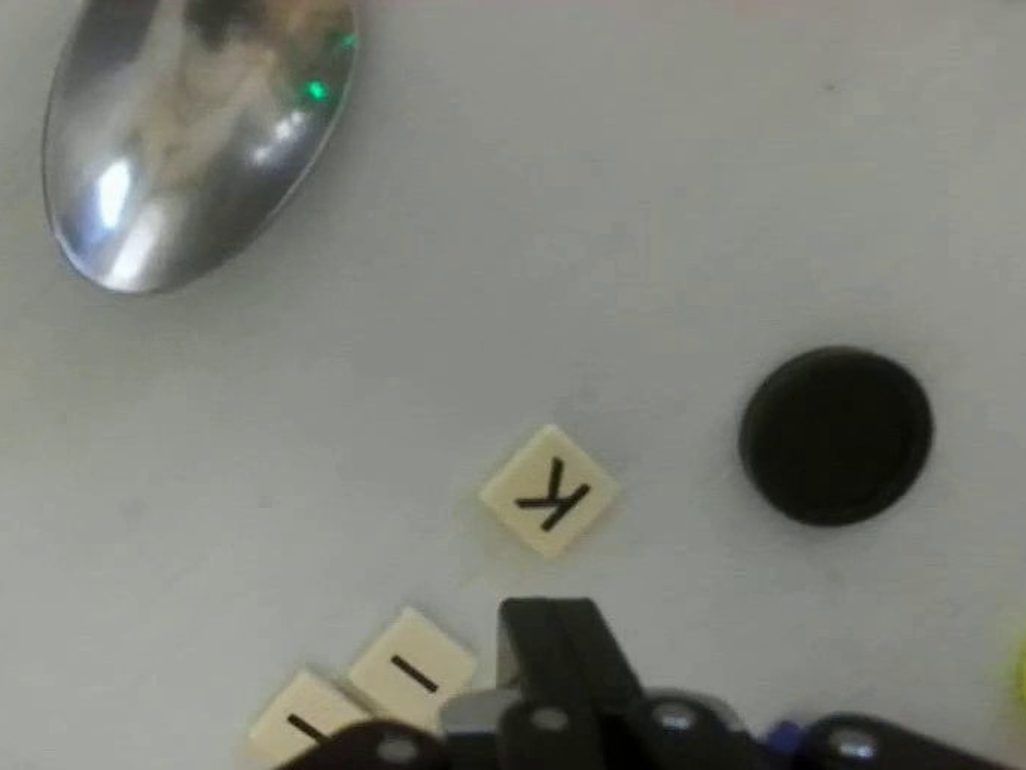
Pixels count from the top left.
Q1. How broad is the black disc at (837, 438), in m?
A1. 0.032

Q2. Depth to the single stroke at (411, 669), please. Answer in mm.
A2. 209

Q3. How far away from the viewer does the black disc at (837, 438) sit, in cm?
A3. 19.0

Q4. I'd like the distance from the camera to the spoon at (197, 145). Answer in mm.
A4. 158

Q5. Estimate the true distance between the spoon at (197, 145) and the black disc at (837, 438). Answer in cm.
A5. 11.8

